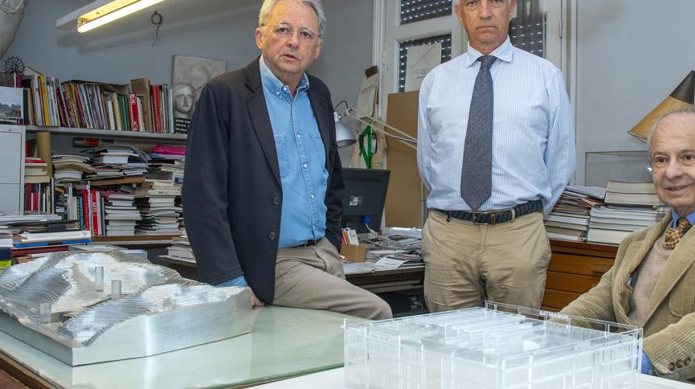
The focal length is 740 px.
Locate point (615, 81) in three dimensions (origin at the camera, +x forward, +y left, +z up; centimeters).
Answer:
(400, -149, 63)

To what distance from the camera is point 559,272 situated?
330 cm

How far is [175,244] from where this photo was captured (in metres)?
3.48

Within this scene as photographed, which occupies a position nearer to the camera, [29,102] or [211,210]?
[211,210]

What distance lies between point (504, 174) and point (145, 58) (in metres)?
4.01

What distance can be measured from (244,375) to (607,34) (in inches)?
137

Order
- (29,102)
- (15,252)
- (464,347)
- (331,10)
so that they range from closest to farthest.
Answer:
(464,347) → (15,252) → (29,102) → (331,10)

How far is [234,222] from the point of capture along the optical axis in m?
2.23

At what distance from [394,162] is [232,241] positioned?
3273 mm

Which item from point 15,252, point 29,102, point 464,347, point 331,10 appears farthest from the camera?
point 331,10

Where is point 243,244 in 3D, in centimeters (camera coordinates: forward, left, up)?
(219, 30, -15)

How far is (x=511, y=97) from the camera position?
2.76m

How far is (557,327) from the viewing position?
3.75ft

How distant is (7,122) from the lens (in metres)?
4.76

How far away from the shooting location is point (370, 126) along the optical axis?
5136 mm

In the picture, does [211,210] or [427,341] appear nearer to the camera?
[427,341]

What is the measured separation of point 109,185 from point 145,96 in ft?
2.43

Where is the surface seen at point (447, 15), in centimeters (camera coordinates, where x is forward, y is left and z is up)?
(506, -69, 125)

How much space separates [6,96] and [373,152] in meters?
2.50

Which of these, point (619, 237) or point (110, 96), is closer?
point (619, 237)

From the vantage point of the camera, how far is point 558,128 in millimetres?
2795

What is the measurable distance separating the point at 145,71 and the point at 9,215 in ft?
10.3

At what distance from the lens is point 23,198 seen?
4770 millimetres
